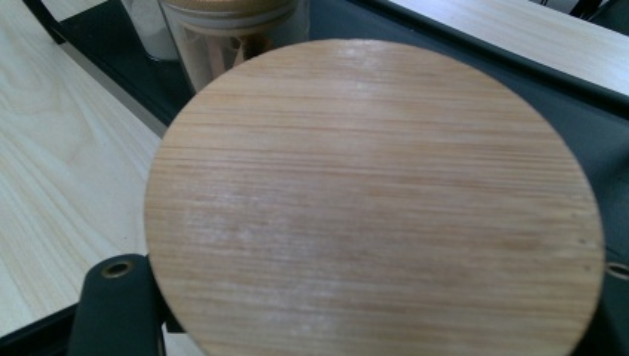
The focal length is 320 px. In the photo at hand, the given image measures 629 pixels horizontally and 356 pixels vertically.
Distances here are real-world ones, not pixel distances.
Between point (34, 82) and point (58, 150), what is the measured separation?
7.9 cm

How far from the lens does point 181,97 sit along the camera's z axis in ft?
0.681

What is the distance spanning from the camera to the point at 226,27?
0.402 feet

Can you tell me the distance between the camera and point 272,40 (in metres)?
0.135

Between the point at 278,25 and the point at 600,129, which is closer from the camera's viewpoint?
the point at 278,25

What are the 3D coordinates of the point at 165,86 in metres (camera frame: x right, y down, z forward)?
(-0.099, -0.060, 0.213)

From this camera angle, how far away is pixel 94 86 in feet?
0.761

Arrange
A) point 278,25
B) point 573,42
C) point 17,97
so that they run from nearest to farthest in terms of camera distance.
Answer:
point 278,25, point 17,97, point 573,42

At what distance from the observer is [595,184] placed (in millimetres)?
174

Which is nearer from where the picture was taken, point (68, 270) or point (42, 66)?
point (68, 270)

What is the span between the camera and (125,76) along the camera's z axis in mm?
217

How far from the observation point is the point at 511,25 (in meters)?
0.271

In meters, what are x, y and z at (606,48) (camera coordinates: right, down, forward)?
(0.232, -0.103, 0.255)

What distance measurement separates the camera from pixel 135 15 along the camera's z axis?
0.204 meters

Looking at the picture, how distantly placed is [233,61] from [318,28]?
0.470 ft

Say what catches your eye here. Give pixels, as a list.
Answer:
- round wooden lid (371, 200)

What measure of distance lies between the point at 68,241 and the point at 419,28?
0.900ft

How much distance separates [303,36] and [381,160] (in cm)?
10.8
